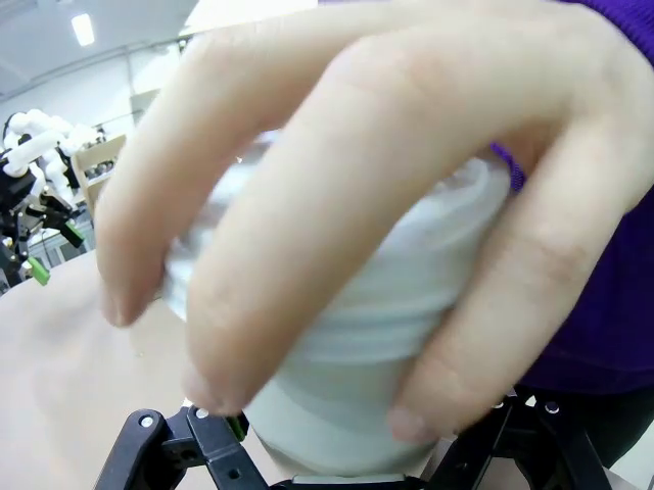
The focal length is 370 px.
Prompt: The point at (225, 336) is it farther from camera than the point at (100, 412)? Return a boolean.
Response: False

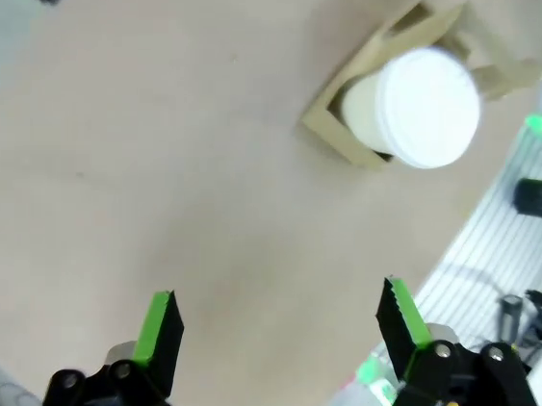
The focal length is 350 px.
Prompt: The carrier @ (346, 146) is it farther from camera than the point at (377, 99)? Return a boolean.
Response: True

